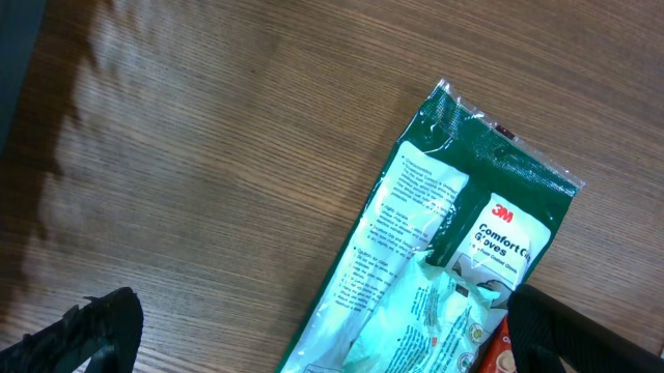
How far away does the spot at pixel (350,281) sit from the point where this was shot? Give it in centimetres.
Maybe 21.8 cm.
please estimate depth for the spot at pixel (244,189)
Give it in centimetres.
I'd say 22.4 cm.
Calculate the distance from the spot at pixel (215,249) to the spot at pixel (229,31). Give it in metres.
I'd say 0.143 m.
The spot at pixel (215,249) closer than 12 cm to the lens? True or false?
False
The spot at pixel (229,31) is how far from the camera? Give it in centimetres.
I'd say 21.9 cm.
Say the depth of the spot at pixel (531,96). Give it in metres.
The depth is 0.248 m.
